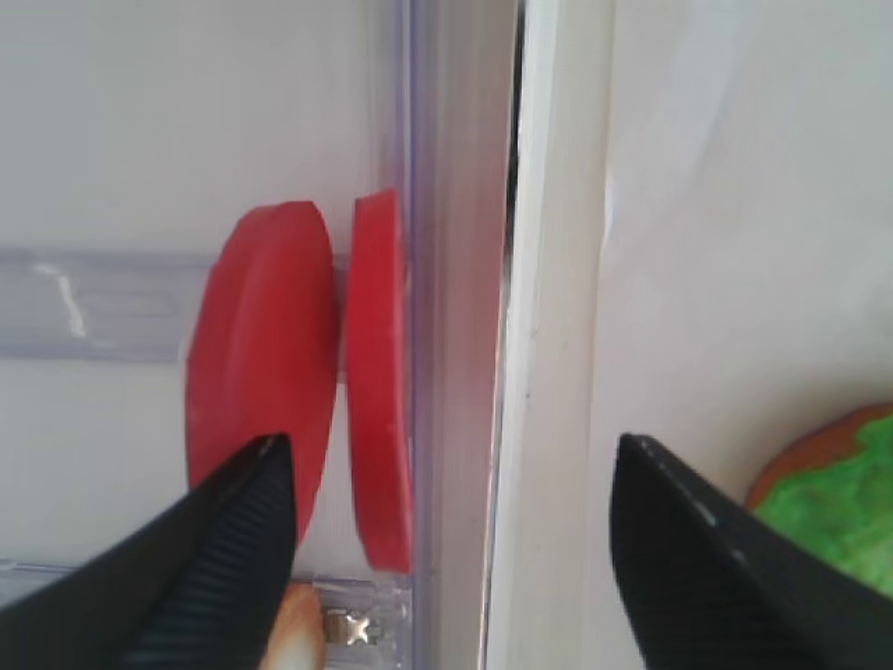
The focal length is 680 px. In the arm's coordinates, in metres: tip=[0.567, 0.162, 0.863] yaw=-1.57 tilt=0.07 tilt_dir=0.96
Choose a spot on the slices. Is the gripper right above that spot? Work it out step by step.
Slices: at (265, 363)
Spot straight below the gripper: (465, 310)
Error right in the picture ≈ -0.035 m
Error up in the picture ≈ 0.014 m (measured in the arm's xy plane; from this camera angle, the point appears below the landing spot)
Picture right, in the arm's axes = (cos(yaw), sin(yaw)) = (cos(-1.57), sin(-1.57)) = (0.001, -1.000)
Picture up, in the arm's axes = (-sin(yaw), cos(yaw)) = (1.000, 0.001)
Move = error right * picture right + error up * picture up = -0.035 * (0.001, -1.000) + 0.014 * (1.000, 0.001) = (0.014, 0.035) m
Target = tip + move = (0.567, 0.162) + (0.014, 0.035) = (0.581, 0.197) m
Length of the move = sqrt(0.014^2 + 0.035^2) = 0.038 m
Lined up (within 0.02 m)? 0.038 >= 0.02, so no
